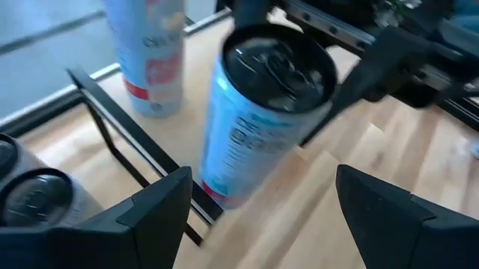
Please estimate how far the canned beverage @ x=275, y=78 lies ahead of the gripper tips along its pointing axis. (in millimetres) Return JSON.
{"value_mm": 14}
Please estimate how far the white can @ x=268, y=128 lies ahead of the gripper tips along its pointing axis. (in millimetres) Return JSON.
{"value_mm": 7}
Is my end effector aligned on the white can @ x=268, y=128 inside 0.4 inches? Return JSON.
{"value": false}
